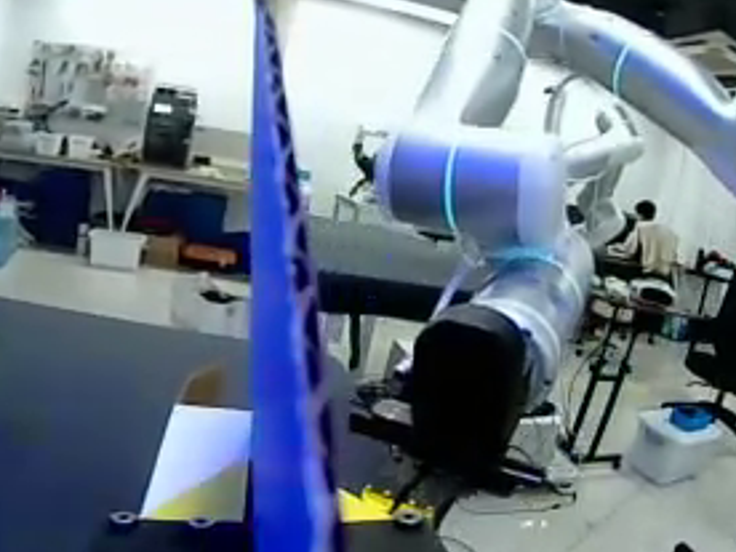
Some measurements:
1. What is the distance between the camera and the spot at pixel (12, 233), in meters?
Approx. 3.229m.
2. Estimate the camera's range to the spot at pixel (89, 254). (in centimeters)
Approx. 381.4cm.
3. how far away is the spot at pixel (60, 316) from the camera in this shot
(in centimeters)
Approx. 66.4cm.
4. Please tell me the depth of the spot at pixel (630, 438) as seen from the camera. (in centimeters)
Approx. 264.5cm.
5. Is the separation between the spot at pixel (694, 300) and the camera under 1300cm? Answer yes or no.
Yes.
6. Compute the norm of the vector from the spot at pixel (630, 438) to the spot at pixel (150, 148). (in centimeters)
Approx. 391.3cm.
